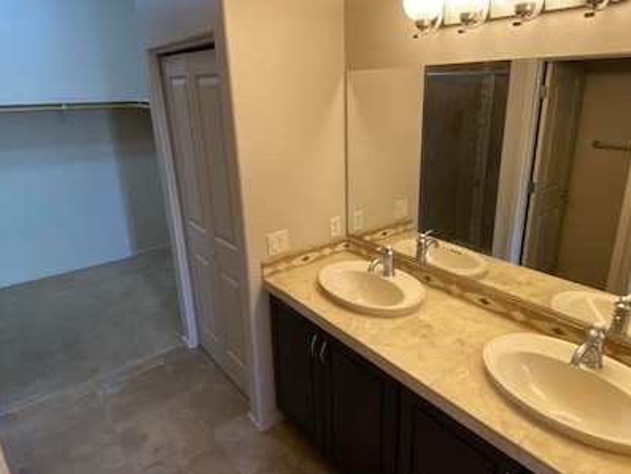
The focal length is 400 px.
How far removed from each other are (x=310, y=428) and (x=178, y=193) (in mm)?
1640

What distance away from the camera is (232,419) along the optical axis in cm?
239

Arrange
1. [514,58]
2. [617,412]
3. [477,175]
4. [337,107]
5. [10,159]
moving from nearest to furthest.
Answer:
1. [617,412]
2. [514,58]
3. [477,175]
4. [337,107]
5. [10,159]

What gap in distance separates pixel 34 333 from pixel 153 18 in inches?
101

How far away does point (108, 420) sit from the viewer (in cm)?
245

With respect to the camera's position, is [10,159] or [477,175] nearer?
[477,175]

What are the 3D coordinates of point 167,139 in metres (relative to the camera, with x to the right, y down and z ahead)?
(-0.91, -0.62, 2.57)

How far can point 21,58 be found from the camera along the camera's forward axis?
3.59 metres

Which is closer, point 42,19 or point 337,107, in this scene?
point 337,107

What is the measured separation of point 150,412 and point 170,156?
5.04 ft

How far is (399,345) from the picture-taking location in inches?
58.5

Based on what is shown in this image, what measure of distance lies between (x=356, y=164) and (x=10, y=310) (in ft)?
10.9

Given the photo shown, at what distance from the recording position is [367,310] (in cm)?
168

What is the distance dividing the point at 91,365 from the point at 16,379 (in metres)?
0.42

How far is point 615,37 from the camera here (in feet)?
3.81

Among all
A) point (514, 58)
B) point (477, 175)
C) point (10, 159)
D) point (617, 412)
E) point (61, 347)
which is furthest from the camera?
point (10, 159)

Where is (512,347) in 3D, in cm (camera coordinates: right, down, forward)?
(69, 38, 138)

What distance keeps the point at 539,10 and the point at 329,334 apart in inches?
56.5

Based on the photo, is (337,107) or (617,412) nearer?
(617,412)

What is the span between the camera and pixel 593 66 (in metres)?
1.26

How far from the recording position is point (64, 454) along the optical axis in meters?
2.25

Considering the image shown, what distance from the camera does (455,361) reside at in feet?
4.54

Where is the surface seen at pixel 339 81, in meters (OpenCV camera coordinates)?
(0.14, -0.81, 2.06)
